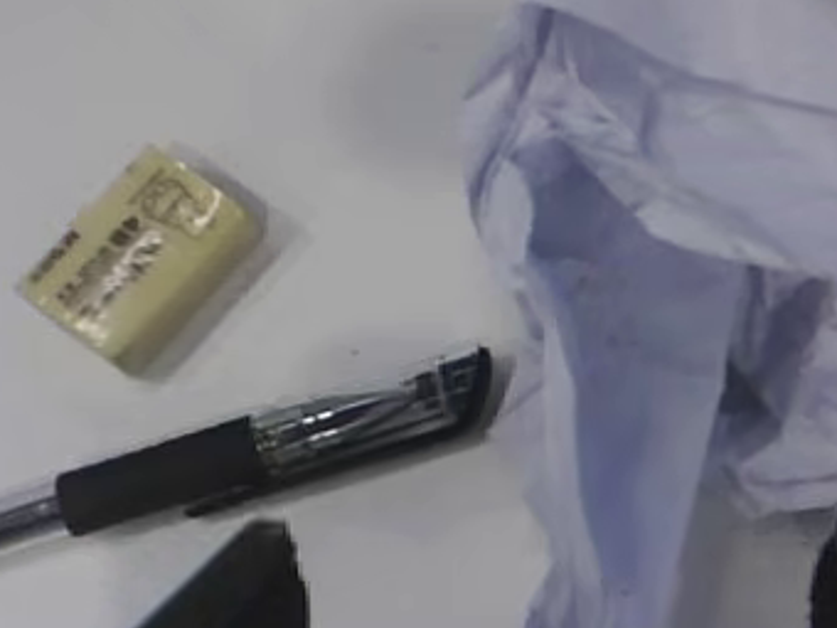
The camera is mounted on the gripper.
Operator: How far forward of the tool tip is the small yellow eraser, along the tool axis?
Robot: About 3.1 inches
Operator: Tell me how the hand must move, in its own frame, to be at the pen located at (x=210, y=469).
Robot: 2.0 inches to the left, then 1.0 inches down, then 2.3 inches forward
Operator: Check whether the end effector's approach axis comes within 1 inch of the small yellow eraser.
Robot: No
